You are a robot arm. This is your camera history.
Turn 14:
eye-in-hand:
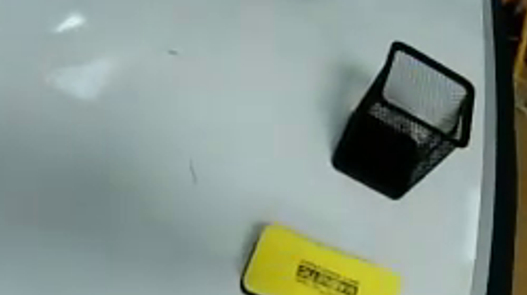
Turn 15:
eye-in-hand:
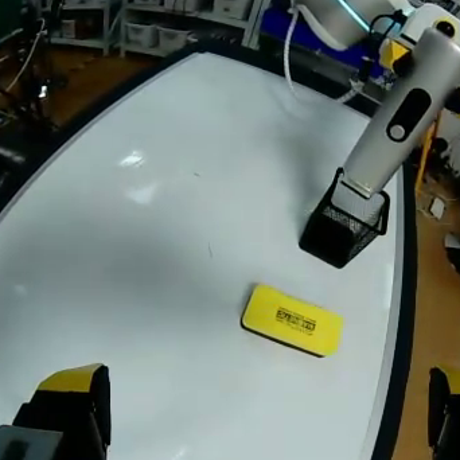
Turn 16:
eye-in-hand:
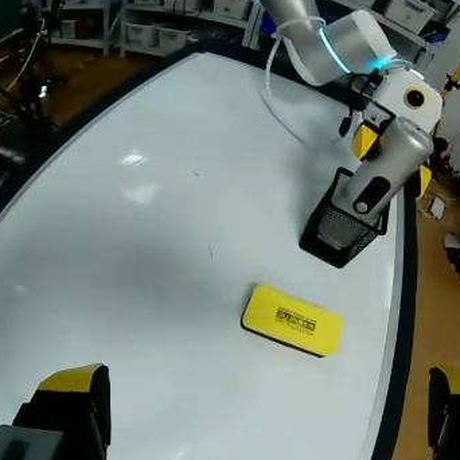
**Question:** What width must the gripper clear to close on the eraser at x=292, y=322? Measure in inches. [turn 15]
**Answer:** 2.1

